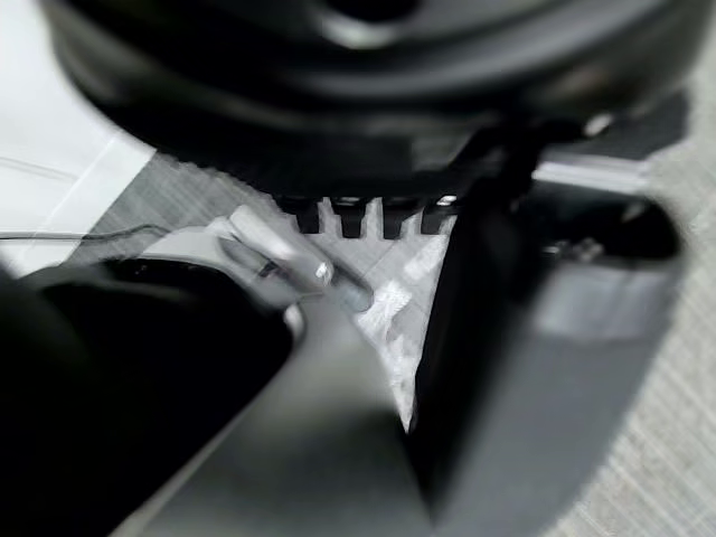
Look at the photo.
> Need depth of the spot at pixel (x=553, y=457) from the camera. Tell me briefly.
The spot at pixel (x=553, y=457) lies at roughly 4.6 cm from the camera.
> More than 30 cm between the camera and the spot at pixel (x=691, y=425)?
Yes
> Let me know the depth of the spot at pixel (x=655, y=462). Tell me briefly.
Seen from the camera, the spot at pixel (x=655, y=462) lies at a depth of 66.6 cm.
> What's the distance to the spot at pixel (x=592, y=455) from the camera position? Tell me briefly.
Looking through the camera, the spot at pixel (x=592, y=455) is about 4.6 cm away.
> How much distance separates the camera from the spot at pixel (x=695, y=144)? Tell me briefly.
In this image, the depth of the spot at pixel (x=695, y=144) is roughly 60.3 cm.
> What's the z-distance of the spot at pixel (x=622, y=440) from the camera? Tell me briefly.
From where the picture was taken, the spot at pixel (x=622, y=440) is about 66.2 cm away.
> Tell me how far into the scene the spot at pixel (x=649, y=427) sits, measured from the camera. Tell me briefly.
The camera sees the spot at pixel (x=649, y=427) at a depth of 65.8 cm.
